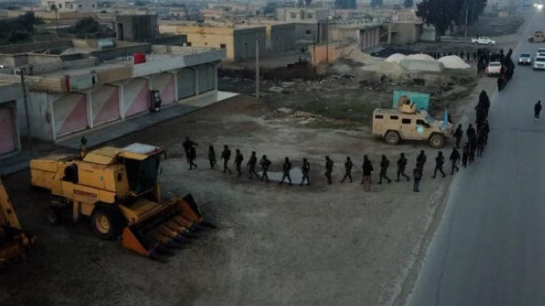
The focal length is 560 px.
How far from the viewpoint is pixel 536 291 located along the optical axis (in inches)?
488

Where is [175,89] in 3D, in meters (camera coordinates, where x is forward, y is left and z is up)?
(35.25, 6.09, 4.01)

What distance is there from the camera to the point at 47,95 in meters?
25.7

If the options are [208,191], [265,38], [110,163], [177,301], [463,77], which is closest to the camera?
[177,301]

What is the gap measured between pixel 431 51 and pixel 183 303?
66.2 m

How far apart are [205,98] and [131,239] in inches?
946

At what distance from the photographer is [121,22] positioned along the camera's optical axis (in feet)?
144

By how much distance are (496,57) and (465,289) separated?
149ft

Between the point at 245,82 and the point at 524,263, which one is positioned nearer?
the point at 524,263

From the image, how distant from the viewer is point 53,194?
1674cm

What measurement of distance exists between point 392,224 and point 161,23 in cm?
6334

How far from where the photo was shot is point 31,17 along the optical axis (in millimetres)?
79688

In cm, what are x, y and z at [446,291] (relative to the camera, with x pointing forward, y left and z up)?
(1240, -391, -312)

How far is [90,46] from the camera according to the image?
39.5m

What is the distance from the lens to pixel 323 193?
19221mm

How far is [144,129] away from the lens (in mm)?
29395

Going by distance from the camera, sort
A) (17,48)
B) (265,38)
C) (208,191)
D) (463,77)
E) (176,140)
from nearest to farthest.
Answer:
(208,191)
(176,140)
(17,48)
(463,77)
(265,38)

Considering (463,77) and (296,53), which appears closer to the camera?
(463,77)

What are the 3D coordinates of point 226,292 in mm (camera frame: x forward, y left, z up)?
(12723, 1041, -3180)

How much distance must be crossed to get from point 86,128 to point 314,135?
11.5 meters

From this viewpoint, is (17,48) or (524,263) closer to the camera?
(524,263)

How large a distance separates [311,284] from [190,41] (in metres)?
53.3

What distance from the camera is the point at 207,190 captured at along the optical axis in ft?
64.5
